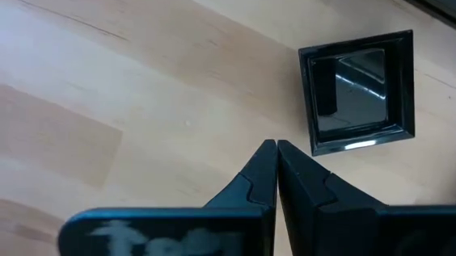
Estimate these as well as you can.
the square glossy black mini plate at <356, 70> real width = 62 mm.
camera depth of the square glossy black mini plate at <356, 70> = 157 mm.
